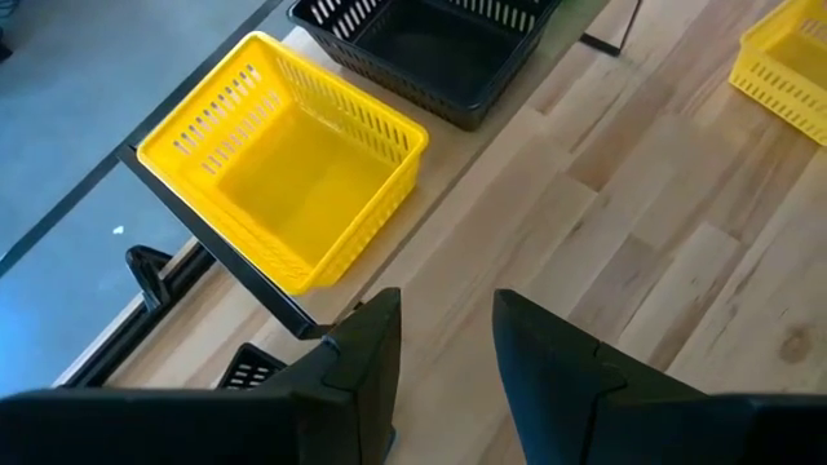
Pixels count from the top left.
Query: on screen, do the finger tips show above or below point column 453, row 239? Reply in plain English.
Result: The finger tips appear below point column 453, row 239 in the picture.
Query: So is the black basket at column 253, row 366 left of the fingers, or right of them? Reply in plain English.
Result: left
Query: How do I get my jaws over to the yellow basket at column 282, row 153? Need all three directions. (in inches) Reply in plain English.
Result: I'd say 4.5 inches left, 0.2 inches up and 8.8 inches forward.
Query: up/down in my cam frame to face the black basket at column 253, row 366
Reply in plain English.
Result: Down from the camera's view.
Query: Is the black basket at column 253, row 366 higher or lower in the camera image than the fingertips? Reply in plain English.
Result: In the camera image, the black basket at column 253, row 366 appears lower than the fingertips.
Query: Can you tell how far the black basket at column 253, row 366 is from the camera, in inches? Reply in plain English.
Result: The depth is 14.9 inches.
